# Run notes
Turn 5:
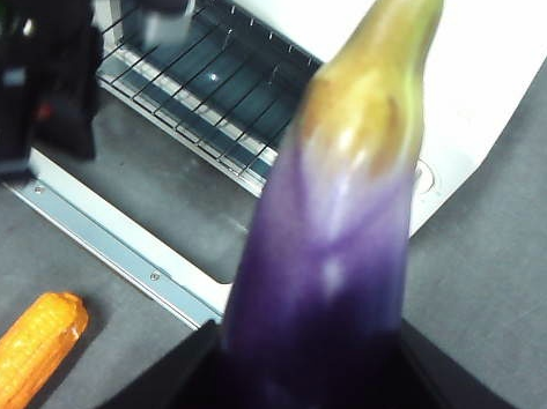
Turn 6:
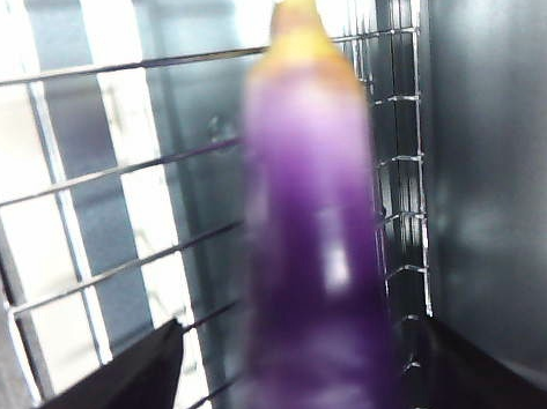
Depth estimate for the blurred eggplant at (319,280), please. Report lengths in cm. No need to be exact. The camera is 14 centimeters from the blurred eggplant at (319,280).
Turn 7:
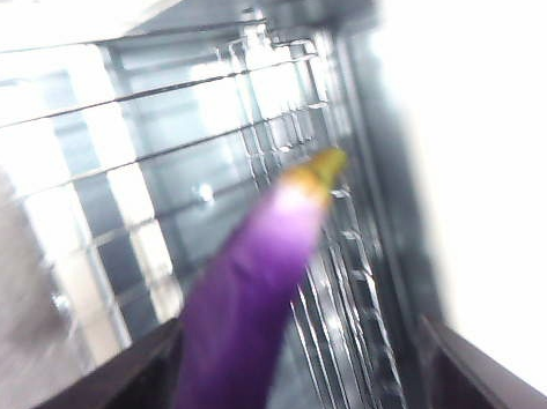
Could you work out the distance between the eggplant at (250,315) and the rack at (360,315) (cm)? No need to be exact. Looks like 16 centimeters.
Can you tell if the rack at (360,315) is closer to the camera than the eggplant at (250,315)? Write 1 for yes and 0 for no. 0
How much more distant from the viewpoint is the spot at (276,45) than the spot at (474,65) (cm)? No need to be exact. It's 16 centimeters deeper.
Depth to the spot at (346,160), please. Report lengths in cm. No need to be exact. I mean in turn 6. It's 15 centimeters away.
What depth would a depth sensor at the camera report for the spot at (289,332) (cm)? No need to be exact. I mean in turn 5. Approximately 9 centimeters.
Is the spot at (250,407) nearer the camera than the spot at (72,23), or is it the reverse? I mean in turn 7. The spot at (250,407) is closest.
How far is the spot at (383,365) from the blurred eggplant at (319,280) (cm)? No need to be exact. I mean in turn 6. It comes to 3 centimeters.
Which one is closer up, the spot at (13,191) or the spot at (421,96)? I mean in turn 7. That's the spot at (421,96).
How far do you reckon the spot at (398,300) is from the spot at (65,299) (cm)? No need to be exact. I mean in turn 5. Just about 36 centimeters.
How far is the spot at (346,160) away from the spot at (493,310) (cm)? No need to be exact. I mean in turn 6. The distance is about 17 centimeters.
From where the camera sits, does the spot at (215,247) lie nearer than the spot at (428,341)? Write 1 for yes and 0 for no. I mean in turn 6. 0
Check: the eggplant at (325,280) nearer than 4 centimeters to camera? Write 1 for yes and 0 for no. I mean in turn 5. 0
